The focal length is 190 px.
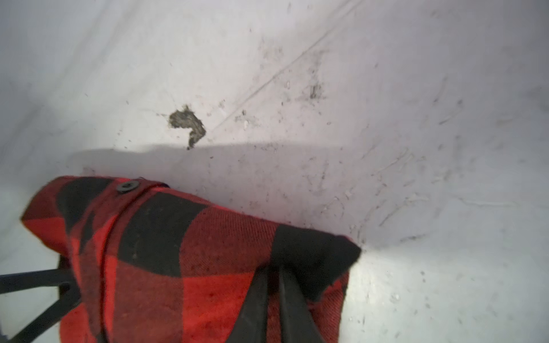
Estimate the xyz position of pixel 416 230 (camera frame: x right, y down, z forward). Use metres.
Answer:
(0.074, 0.030, 0.098)

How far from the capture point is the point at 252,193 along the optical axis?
0.126 m

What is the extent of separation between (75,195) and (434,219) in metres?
0.213

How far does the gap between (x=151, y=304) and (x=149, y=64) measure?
0.145 m

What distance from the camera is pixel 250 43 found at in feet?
0.377

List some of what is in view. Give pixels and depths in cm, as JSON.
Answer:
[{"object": "black button", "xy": [127, 186], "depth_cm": 12.1}]

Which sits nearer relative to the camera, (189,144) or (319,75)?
(319,75)

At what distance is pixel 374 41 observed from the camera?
95 millimetres

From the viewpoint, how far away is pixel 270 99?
115 millimetres

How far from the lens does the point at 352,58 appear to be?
9.9 centimetres

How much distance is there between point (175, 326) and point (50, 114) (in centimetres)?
22.6

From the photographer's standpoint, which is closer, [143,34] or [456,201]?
[456,201]

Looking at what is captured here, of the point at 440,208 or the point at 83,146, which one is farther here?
the point at 83,146

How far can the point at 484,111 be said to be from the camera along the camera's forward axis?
0.277 feet

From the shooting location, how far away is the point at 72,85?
17.1 centimetres

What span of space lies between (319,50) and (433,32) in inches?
1.98

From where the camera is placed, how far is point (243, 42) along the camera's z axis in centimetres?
11.6

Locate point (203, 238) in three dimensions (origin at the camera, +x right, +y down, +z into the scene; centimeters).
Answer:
(-3.2, 3.2, 9.2)
